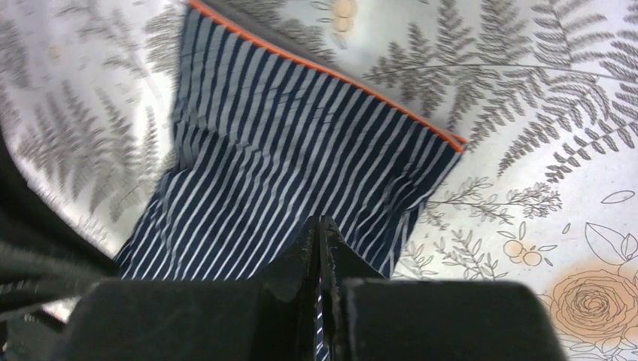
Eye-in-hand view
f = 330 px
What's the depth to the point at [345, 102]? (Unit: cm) 16.8 centimetres.
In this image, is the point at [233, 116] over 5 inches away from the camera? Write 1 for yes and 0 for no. 1
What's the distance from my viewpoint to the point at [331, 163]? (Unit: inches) 7.0 inches.
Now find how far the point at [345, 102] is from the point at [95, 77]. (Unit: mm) 174 millimetres.
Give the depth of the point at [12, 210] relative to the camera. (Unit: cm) 16.9 centimetres.
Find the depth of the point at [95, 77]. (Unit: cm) 21.7 centimetres.
